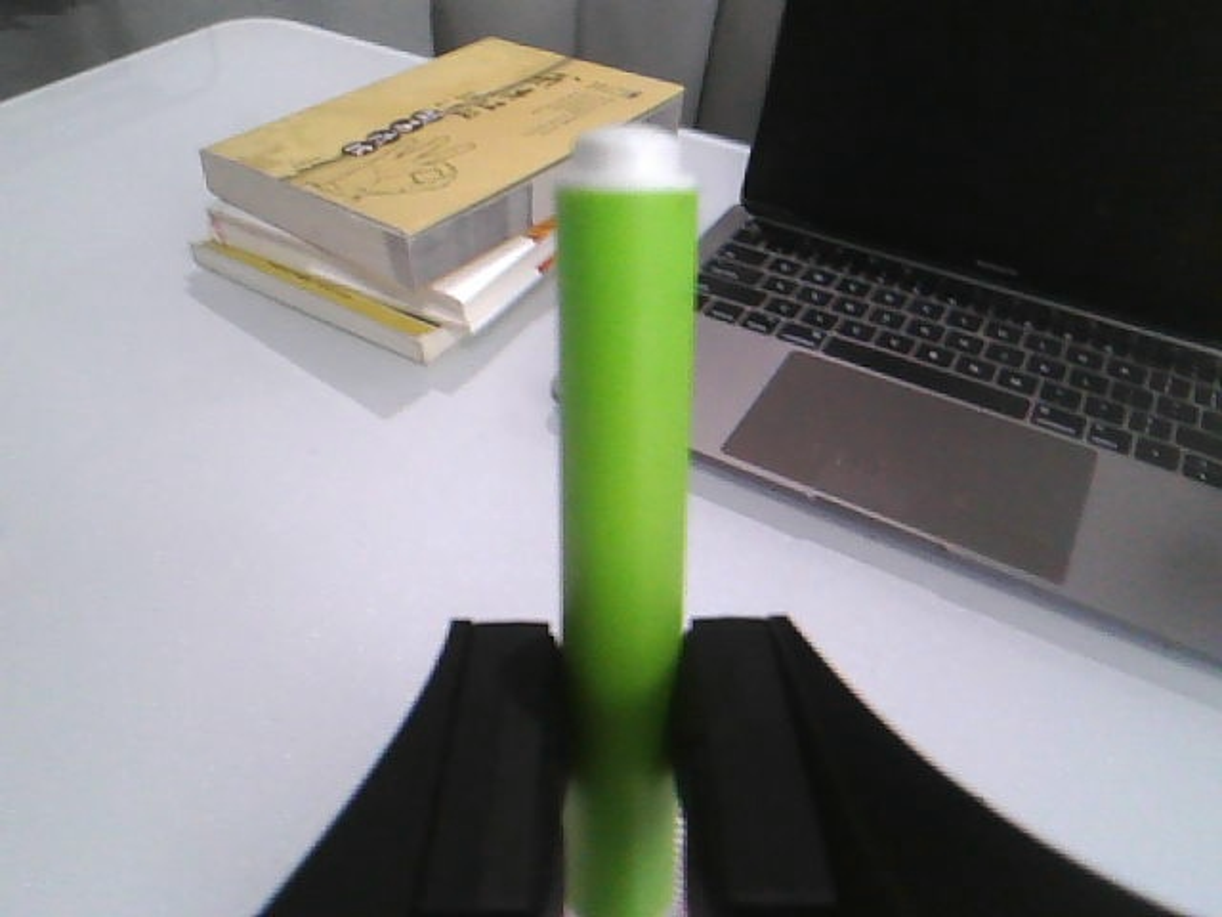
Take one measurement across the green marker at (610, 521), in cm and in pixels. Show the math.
True size ≈ 1.3 cm
Opposite edges: (564, 521), (684, 521)
Size in the image = 684 - 564 = 120 px
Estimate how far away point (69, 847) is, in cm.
26.9
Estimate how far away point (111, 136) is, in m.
0.60
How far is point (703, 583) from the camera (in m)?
0.35
